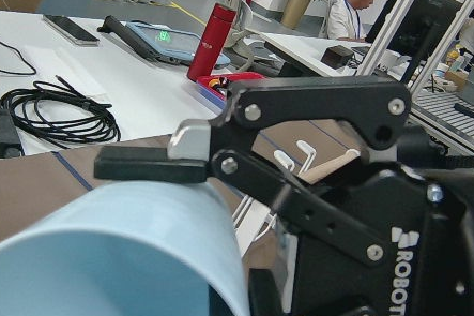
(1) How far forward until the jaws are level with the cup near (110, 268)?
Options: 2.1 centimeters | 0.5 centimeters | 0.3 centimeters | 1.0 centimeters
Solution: 2.1 centimeters
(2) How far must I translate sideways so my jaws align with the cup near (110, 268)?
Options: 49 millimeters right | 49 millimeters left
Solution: 49 millimeters left
